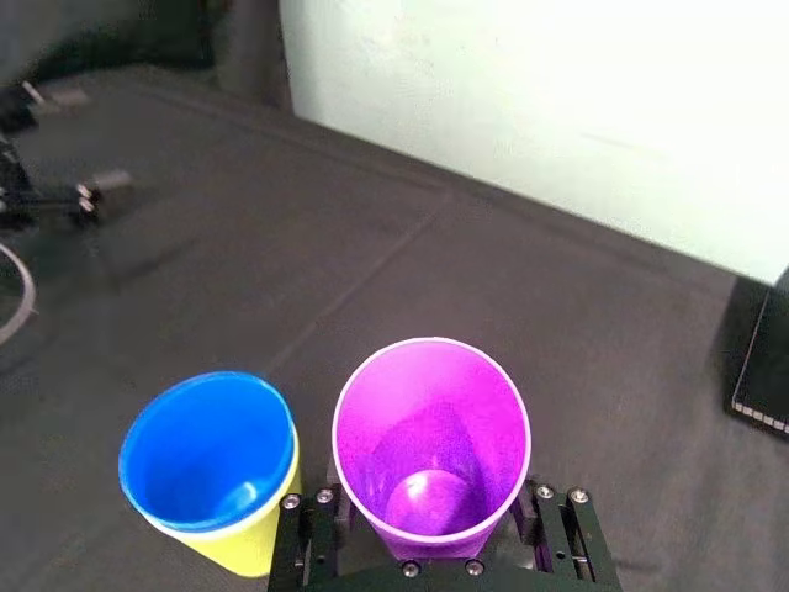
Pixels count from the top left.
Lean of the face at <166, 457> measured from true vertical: 11 deg
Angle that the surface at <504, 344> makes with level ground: 0 deg
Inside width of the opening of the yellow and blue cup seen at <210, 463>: 2.3 inches
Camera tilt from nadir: 46 deg
